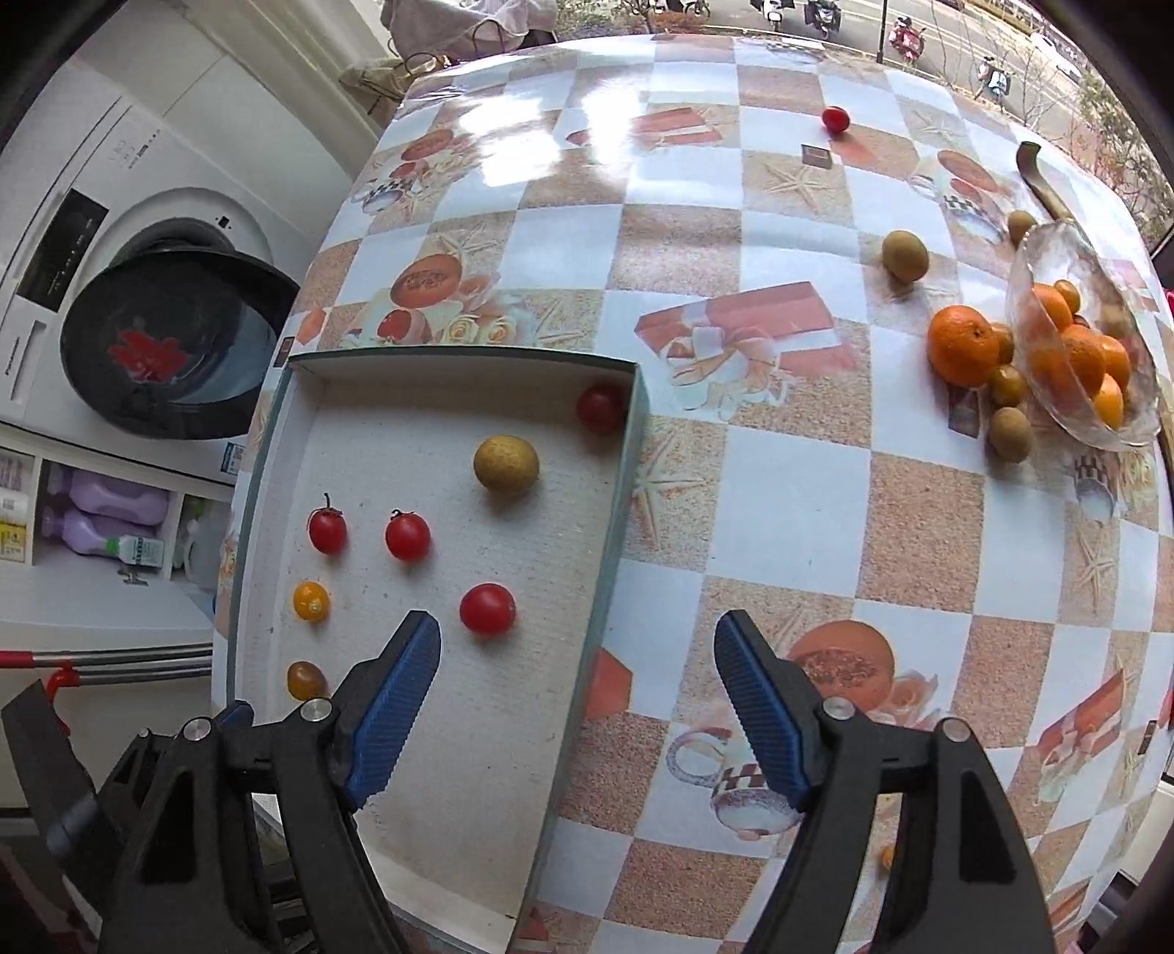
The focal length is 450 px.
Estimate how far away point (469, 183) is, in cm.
25.2
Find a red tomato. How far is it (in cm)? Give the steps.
Location: (486, 607)
Opposite edges: (459, 609), (516, 609)
Span in the image = 516 - 459 = 57 px
Physical span ≈ 2.4 cm
Distance from the camera = focal length * physical span / span in the image = 450 * 2.4 / 57 = 18.9 cm
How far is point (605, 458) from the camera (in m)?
0.19
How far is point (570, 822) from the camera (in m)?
0.17
